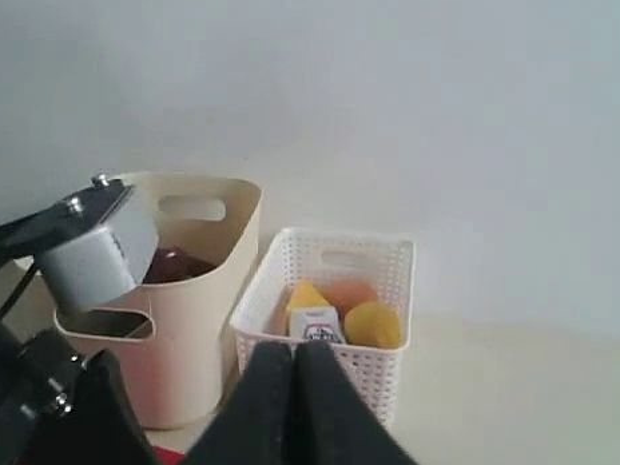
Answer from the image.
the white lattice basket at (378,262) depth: 706 millimeters
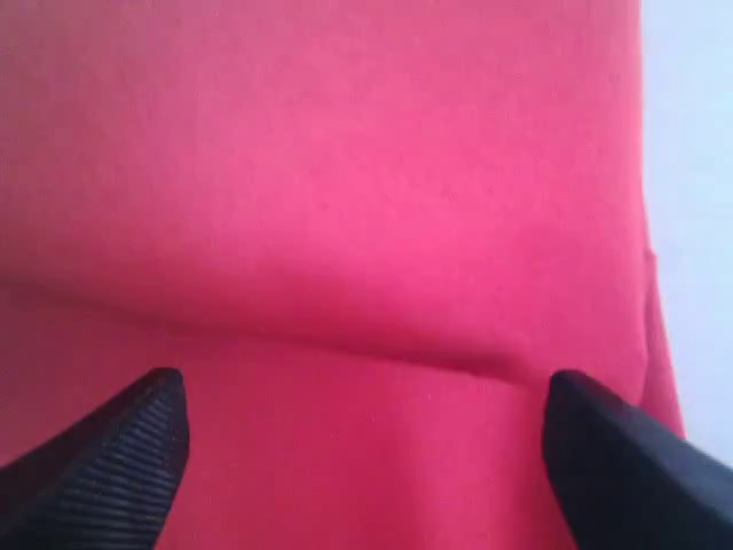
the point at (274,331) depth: 198 millimeters
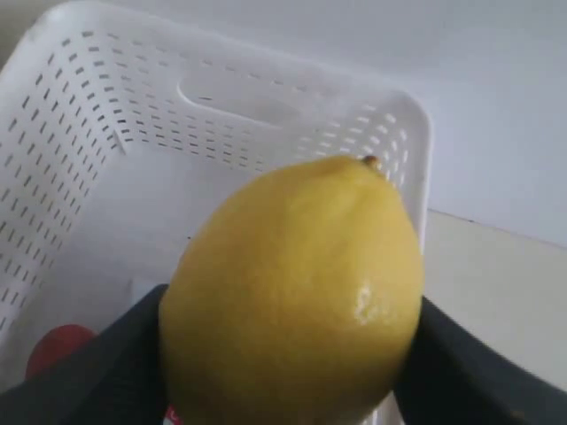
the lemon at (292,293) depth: 81 millimeters
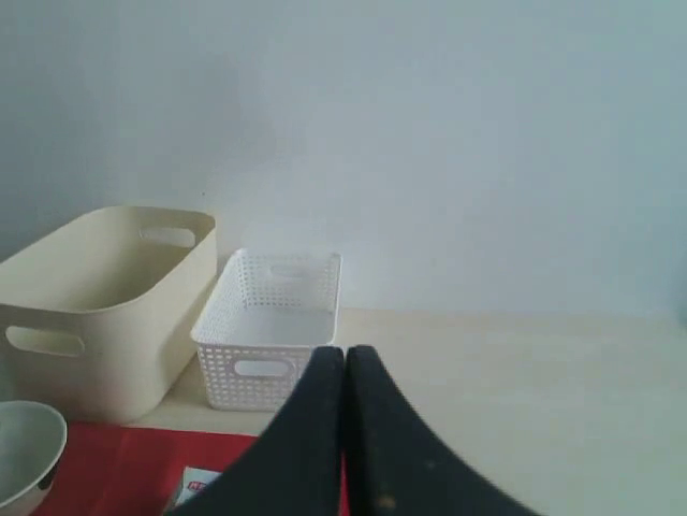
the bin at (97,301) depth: 682 millimeters
